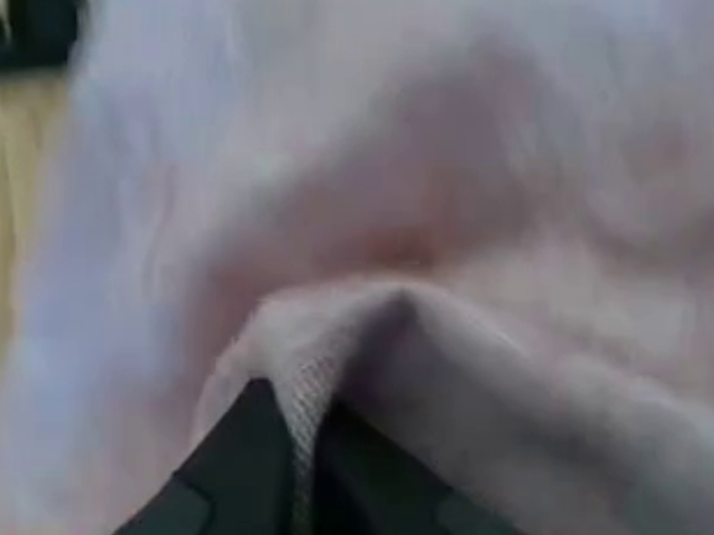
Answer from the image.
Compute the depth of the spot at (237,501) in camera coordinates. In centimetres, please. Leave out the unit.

6.8

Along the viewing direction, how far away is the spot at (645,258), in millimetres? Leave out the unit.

146

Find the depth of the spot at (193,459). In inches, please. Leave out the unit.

3.0

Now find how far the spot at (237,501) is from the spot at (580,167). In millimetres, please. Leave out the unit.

107

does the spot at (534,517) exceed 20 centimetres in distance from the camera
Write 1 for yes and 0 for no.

0

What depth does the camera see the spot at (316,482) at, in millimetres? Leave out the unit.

86

